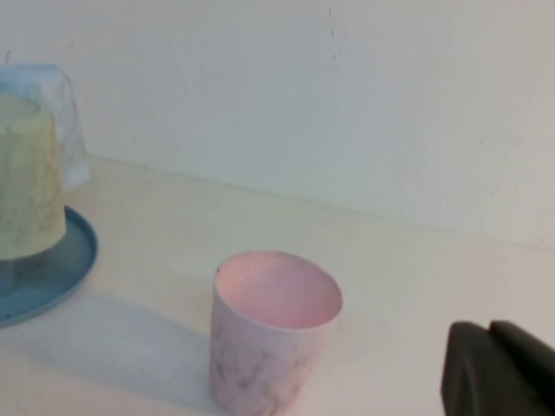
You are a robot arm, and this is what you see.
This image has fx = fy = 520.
nearer the camera, the spot at pixel x=281, y=401 or the spot at pixel x=543, y=230 = spot at pixel x=281, y=401
nearer the camera, the spot at pixel x=494, y=348 or the spot at pixel x=476, y=42 = spot at pixel x=494, y=348
nearer the camera, the spot at pixel x=272, y=316 or the spot at pixel x=315, y=260 = spot at pixel x=272, y=316
true distance the spot at pixel x=476, y=42 to the spot at pixel x=272, y=316 (centimetres) = 33.6
the spot at pixel x=401, y=388 camera distance (centimetres) = 36.6
spatial distance the spot at pixel x=315, y=260 to the spot at pixel x=281, y=401 (centimetres) = 19.0
